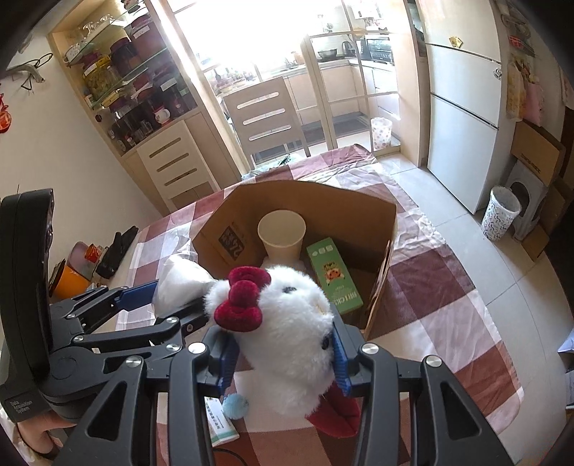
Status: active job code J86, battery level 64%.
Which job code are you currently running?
Job code J86

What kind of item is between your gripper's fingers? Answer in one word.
Plush

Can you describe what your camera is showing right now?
A black gripper holds a fluffy white plush toy with a red bow in front of an open cardboard box on a checkered tablecloth, with chairs, shelves and a fridge in the background.

depth of the green carton near <333, 276>
Use cm. No need to be exact.
around 28 cm

Measure the straight-line distance from the spot near <282, 233> to the spot near <220, 426>. Use cm. No need to be exact.
around 31 cm

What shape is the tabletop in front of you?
Rectangular

